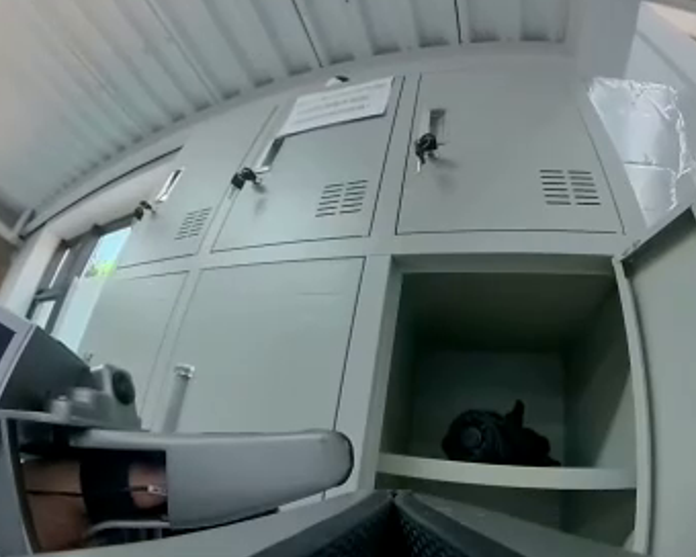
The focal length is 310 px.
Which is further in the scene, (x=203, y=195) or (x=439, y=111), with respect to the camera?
(x=203, y=195)

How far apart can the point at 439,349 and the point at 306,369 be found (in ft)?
1.353

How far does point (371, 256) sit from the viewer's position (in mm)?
349

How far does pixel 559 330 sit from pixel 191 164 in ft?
2.708

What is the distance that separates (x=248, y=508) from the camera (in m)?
0.085

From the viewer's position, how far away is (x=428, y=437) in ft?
1.865

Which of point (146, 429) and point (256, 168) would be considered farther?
point (256, 168)

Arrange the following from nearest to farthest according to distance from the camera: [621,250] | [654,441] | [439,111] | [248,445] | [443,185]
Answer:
[248,445]
[654,441]
[621,250]
[443,185]
[439,111]

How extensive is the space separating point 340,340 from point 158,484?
231 mm

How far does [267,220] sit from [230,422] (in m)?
0.279

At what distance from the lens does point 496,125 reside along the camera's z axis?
404 mm

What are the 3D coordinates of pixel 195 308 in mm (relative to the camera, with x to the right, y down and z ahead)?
(-212, 36, 416)

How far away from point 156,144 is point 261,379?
2.269 m

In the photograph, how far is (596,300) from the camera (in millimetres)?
340

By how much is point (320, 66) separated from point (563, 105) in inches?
60.45

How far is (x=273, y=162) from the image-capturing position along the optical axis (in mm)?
537

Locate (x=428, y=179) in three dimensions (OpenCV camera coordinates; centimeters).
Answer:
(10.1, -13.0, 38.7)

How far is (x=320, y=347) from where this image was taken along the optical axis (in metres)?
0.312

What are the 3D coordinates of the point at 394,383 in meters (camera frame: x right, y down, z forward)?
(0.050, 0.117, 0.327)

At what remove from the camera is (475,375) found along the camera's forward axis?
0.598 meters

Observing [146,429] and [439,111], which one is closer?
[146,429]

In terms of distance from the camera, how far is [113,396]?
0.413 feet

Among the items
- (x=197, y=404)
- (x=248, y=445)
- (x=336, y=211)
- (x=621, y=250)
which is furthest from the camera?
(x=336, y=211)
